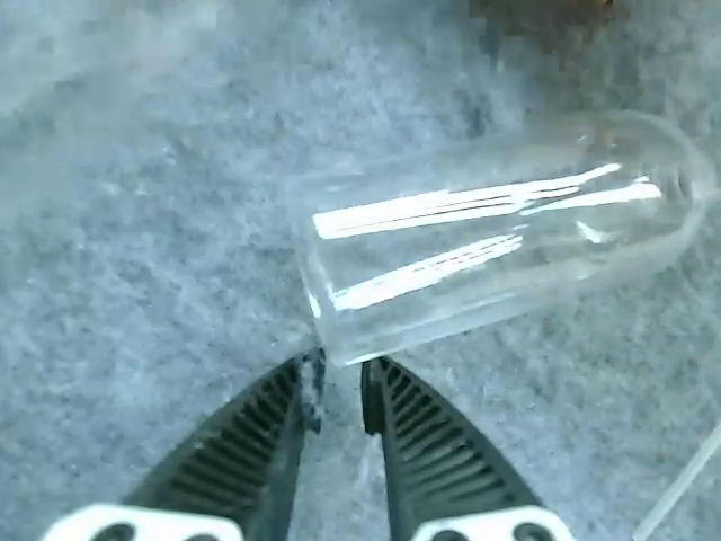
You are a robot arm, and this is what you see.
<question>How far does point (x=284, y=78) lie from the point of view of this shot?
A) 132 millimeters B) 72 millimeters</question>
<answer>A) 132 millimeters</answer>
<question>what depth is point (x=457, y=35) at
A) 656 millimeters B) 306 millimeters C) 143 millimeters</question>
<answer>C) 143 millimeters</answer>
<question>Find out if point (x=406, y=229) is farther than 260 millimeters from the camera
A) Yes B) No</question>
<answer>B) No</answer>
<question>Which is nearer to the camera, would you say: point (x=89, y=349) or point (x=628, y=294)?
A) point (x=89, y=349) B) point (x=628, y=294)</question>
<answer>A) point (x=89, y=349)</answer>
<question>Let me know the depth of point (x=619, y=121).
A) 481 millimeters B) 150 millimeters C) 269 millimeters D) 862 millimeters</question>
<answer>B) 150 millimeters</answer>
